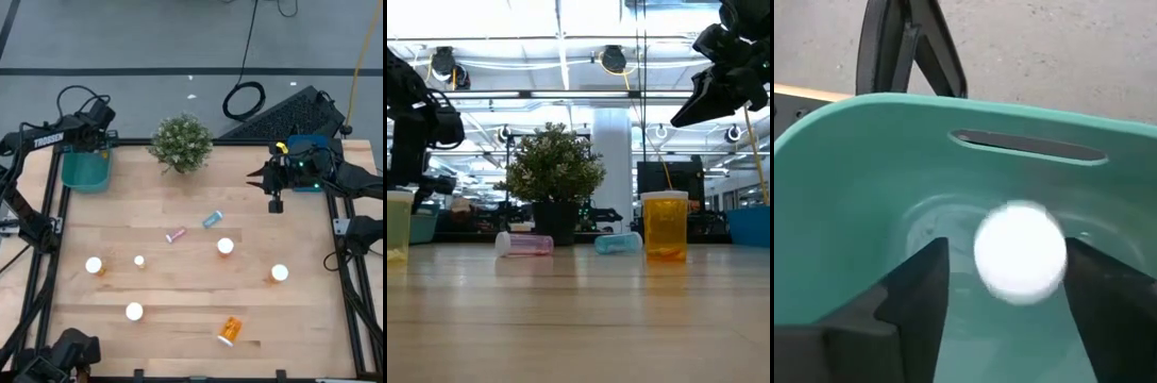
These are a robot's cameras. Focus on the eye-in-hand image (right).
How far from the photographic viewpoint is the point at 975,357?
15.3 centimetres

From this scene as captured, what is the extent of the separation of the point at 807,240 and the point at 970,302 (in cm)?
7.6

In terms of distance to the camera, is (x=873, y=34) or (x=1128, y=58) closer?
(x=873, y=34)

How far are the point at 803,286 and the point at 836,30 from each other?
128.5 centimetres

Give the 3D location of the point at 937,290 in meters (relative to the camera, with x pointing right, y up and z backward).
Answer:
(-0.007, -0.025, -0.086)

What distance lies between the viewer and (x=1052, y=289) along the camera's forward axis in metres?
0.09

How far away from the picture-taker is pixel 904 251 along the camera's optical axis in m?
0.16

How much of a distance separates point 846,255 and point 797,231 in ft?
0.10

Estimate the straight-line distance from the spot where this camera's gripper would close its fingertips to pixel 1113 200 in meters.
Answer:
0.04

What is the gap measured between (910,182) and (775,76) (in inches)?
51.13

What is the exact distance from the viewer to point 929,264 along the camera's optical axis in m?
0.09

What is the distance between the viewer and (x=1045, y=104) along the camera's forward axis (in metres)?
1.01

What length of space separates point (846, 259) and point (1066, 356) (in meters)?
0.10

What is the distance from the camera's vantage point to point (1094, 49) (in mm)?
1009

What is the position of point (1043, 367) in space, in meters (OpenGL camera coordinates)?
(0.034, -0.077, -0.147)

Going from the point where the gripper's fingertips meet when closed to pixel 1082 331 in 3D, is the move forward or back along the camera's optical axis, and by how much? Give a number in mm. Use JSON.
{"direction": "back", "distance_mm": 19}

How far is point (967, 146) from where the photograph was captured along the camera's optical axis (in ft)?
0.36

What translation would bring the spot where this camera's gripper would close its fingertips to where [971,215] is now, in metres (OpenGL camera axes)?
(-0.011, 0.009, -0.051)

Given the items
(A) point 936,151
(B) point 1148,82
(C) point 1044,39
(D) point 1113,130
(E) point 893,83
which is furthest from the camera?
(C) point 1044,39

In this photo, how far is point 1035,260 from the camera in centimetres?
9.4

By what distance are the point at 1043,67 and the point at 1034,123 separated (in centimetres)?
103.2

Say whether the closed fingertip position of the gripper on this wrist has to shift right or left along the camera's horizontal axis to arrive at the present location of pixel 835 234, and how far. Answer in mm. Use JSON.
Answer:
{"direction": "left", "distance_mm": 62}

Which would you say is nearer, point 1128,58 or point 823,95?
point 823,95

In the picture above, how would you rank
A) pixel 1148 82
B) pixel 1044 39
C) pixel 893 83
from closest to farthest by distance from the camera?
pixel 893 83, pixel 1148 82, pixel 1044 39

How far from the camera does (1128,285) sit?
7.1 centimetres

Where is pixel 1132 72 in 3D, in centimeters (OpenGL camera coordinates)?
(48.1, 34.2, -97.6)
